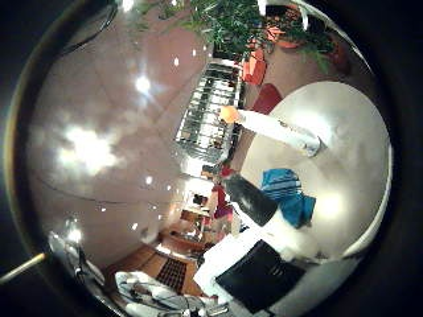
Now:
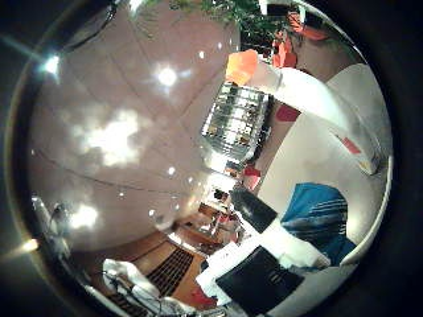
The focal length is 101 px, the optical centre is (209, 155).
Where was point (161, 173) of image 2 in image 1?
[140, 184]
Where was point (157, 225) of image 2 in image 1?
[143, 238]
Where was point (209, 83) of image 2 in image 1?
[182, 91]
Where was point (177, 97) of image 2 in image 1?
[152, 104]
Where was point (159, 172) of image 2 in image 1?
[137, 183]
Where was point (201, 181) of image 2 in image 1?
[179, 188]
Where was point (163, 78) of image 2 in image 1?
[139, 86]
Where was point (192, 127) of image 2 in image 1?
[166, 134]
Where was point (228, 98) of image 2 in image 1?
[199, 104]
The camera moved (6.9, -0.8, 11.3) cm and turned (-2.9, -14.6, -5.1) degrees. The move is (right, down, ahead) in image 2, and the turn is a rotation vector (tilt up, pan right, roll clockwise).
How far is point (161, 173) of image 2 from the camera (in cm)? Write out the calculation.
Match in image 1: (140, 184)
Lens distortion: too large to triangulate
Estimated depth ≈ 294.9 cm
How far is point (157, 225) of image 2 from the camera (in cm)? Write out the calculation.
Match in image 1: (143, 238)
Lens distortion: too large to triangulate
Estimated depth ≈ 345.8 cm
